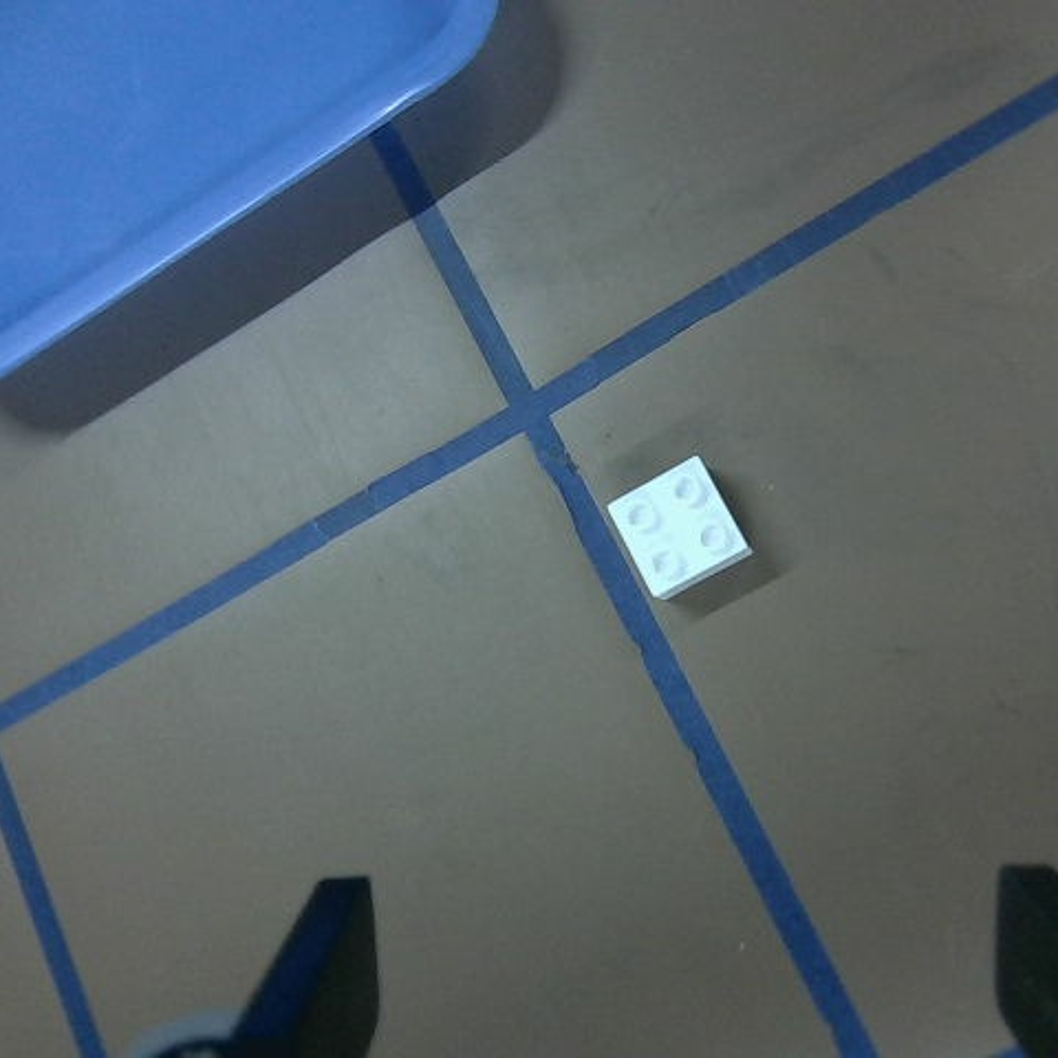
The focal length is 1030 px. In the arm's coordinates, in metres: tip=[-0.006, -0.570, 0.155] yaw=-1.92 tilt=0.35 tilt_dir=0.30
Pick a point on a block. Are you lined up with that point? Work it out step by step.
Block: pixel (679, 534)
Going straight down, the gripper lands at: (759, 798)
Error right in the picture ≈ -0.017 m
Error up in the picture ≈ 0.079 m
Picture right, in the arm's axes = (cos(yaw), sin(yaw)) = (cos(-1.92), sin(-1.92)) = (-0.342, -0.940)
Picture up, in the arm's axes = (-sin(yaw), cos(yaw)) = (0.940, -0.342)
Move = error right × picture right + error up × picture up = -0.017 × (-0.342, -0.940) + 0.079 × (0.940, -0.342) = (0.080, -0.011) m
New position = tip + move = (-0.006, -0.570) + (0.080, -0.011) = (0.074, -0.581) m
Distance to move = √(0.080² + (-0.011)²) = 0.081 m
Lined up (within 0.02 m)? 0.081 ≥ 0.02, so no
